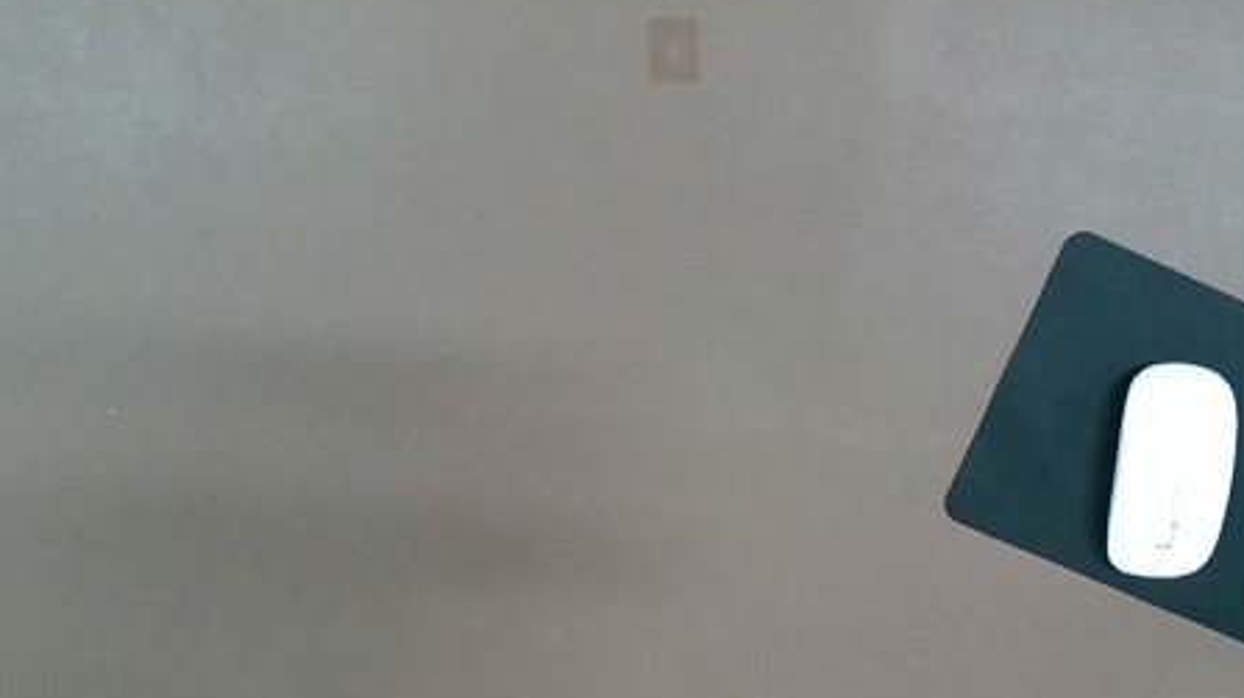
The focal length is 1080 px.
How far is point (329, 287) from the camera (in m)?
0.551
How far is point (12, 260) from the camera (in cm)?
55.1
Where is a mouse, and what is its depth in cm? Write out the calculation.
Pixel: (1181, 412)
Edge pixels: (1159, 577), (1189, 365)
Span in the image = sqrt((1189 - 1159)^2 + (577 - 365)^2) = 214 px
True span: about 11.1 cm
Distance = focal length * true span / span in the image = 1080 * 11.1 / 214 = 56.0 cm
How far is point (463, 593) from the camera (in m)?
0.580
